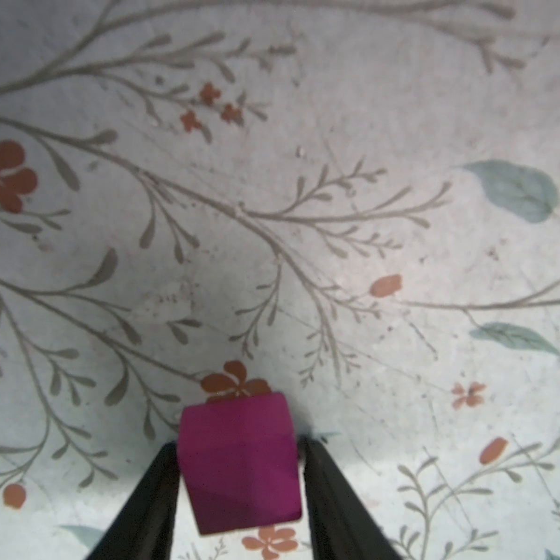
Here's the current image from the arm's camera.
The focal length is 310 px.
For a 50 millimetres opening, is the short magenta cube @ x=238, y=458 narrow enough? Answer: Yes.
